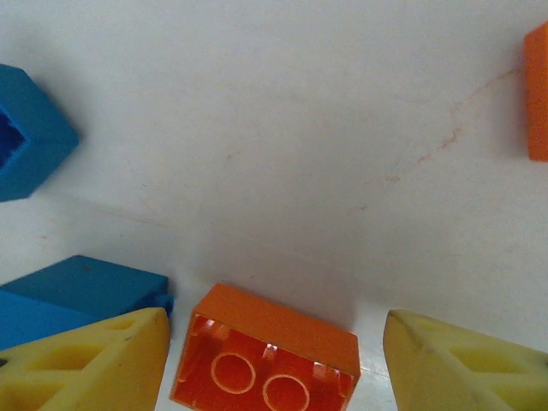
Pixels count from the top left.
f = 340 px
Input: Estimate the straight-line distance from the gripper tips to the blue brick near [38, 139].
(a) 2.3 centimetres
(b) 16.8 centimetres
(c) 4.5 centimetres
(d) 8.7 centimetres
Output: (d)
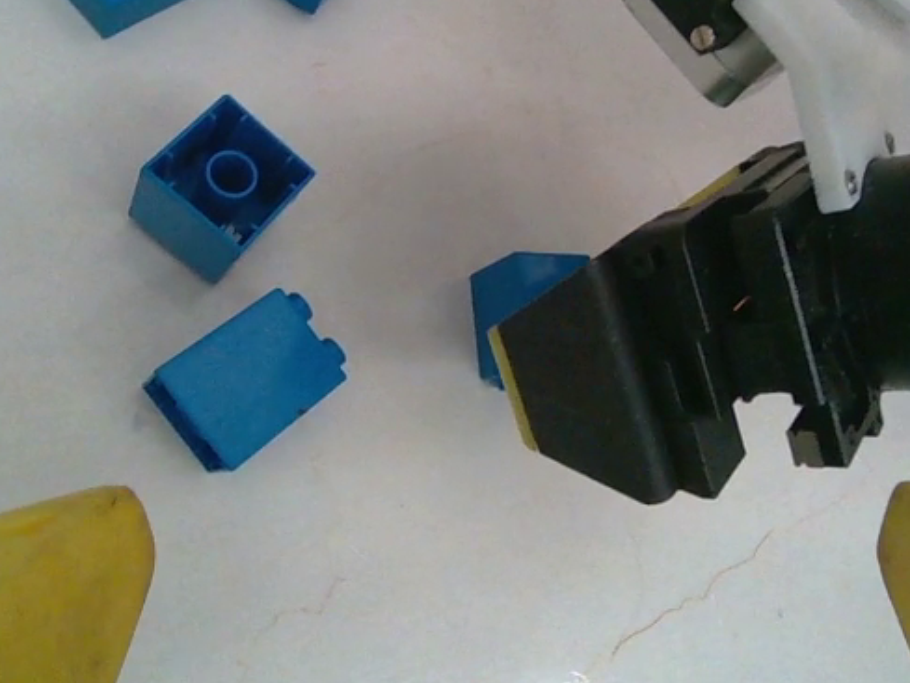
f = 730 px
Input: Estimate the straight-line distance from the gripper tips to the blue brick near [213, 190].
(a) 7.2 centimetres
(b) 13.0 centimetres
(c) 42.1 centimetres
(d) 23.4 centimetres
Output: (b)
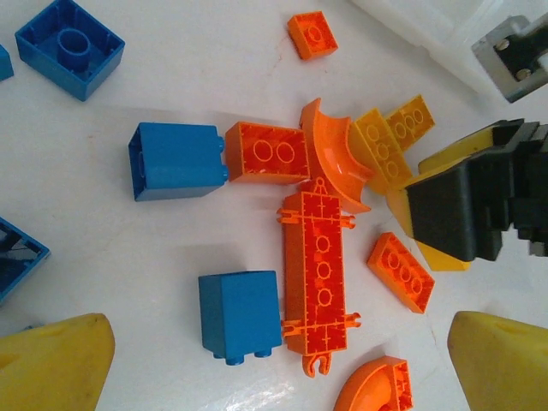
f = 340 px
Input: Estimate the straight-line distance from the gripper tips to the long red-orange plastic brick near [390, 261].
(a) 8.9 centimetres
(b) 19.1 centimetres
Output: (b)
